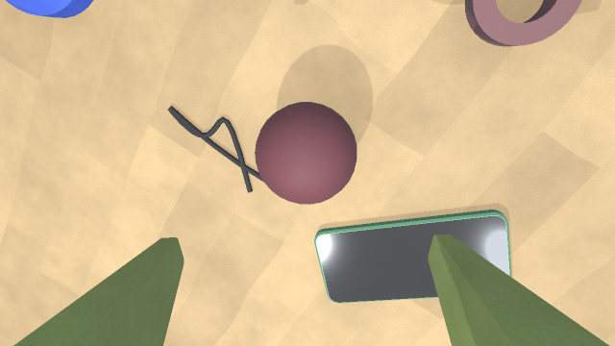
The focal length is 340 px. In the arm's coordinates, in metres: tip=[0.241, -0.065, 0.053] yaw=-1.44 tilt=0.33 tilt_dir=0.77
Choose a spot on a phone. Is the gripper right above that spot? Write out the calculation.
Phone: at (403, 254)
Spot straight below the gripper: (329, 184)
Gap right in the picture ≈ 0.051 m
Gap up in the picture ≈ -0.072 m
Picture right, in the arm's axes = (cos(yaw), sin(yaw)) = (cos(-1.44), sin(-1.44)) = (0.130, -0.991)
Picture up, in the arm's axes = (-sin(yaw), cos(yaw)) = (0.991, 0.130)
Move = gap right × picture right + gap up × picture up = 0.051 × (0.130, -0.991) + (-0.072) × (0.991, 0.130) = (-0.065, -0.060) m
Target = tip + move = (0.241, -0.065) + (-0.065, -0.060) = (0.176, -0.125) m
Distance to move = √((-0.065)² + (-0.060)²) = 0.088 m
Lined up (within 0.02 m)? 0.088 ≥ 0.02, so no
